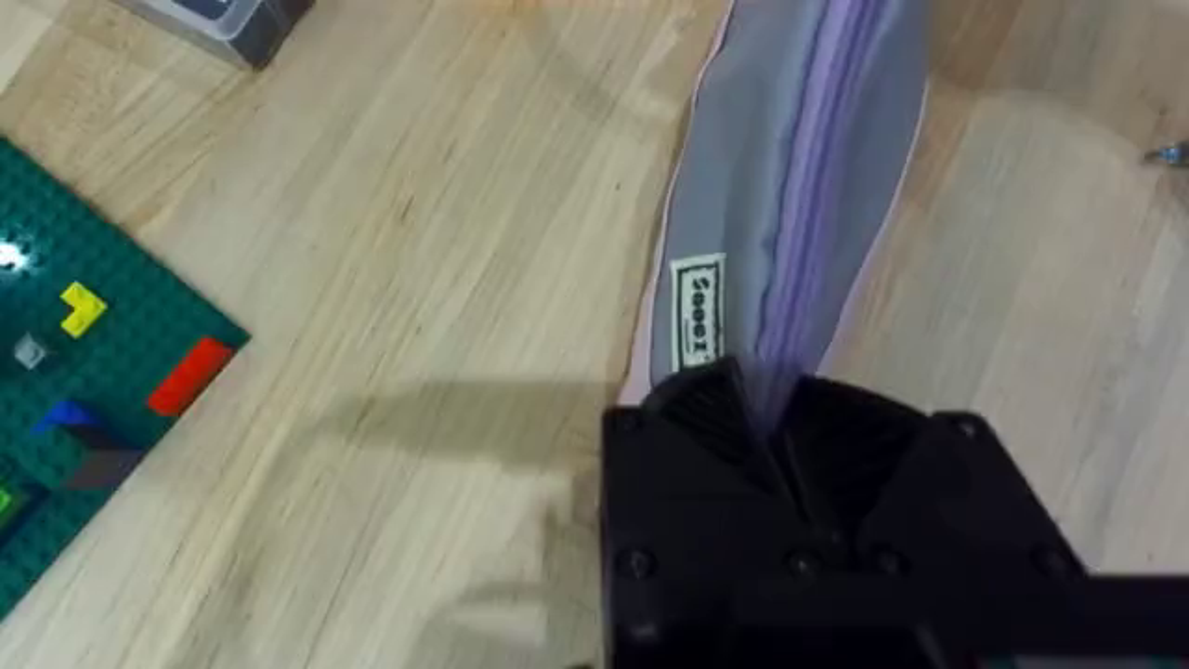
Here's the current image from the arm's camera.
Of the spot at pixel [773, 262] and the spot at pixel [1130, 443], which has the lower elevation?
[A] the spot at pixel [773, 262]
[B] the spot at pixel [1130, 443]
[B]
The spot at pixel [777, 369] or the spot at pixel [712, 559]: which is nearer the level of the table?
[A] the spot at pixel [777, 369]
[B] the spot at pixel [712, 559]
[A]
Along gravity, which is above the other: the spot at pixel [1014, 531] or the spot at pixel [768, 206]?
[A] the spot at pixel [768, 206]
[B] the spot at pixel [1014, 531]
[B]
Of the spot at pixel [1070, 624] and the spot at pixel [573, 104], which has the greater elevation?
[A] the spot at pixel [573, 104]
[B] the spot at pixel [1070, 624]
[B]
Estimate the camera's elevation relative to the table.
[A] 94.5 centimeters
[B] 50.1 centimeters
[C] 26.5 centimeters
[C]
